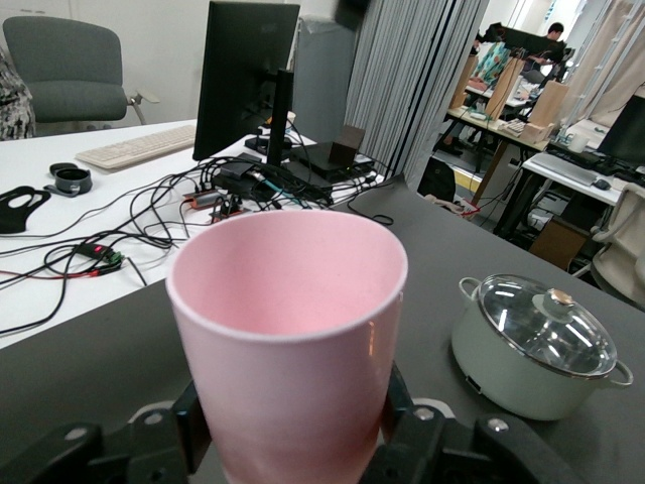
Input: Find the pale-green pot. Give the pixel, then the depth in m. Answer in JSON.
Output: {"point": [534, 348], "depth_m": 0.617}
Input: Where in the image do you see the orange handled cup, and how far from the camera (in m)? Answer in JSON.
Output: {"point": null, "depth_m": null}
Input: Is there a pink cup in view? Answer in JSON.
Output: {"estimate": true}
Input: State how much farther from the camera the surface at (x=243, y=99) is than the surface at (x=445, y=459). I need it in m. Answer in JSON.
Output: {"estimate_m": 0.843}
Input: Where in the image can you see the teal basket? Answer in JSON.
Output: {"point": null}
